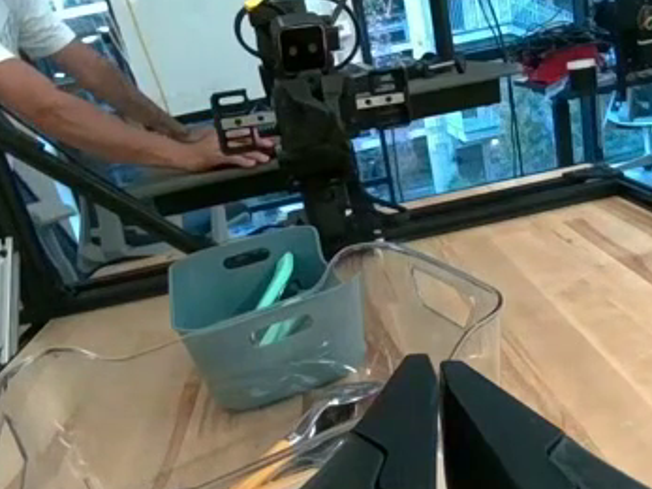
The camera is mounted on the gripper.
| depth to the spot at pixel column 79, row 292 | 80.2 centimeters |
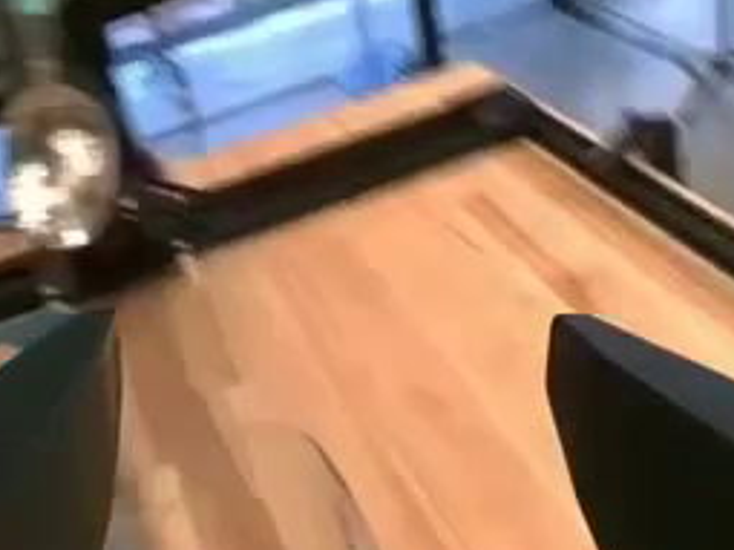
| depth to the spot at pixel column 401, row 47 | 309.2 centimeters |
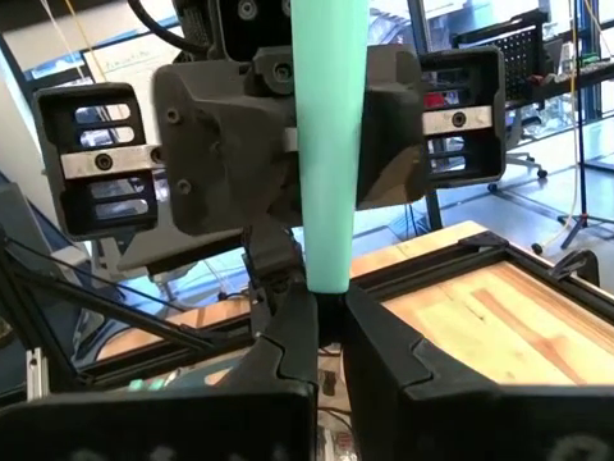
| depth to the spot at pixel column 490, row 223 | 276.0 centimeters |
